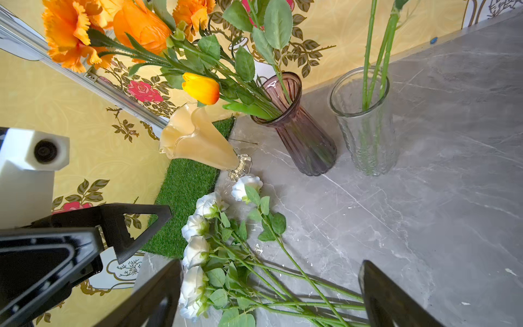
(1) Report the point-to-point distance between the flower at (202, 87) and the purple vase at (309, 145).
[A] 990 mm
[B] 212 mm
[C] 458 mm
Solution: [B] 212 mm
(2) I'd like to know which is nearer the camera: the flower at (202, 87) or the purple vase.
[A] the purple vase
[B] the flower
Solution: [B] the flower
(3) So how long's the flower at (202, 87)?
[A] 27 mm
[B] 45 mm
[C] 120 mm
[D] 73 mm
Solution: [B] 45 mm
